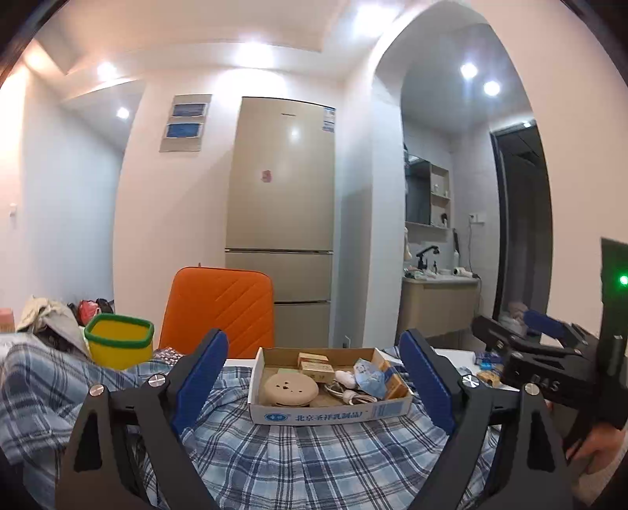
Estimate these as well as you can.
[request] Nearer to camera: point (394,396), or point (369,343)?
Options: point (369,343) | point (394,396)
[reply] point (394,396)
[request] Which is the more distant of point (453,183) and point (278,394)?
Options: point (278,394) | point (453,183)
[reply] point (453,183)
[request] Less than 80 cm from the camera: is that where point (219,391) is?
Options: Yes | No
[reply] Yes
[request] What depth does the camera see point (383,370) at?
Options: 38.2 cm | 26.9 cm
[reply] 38.2 cm
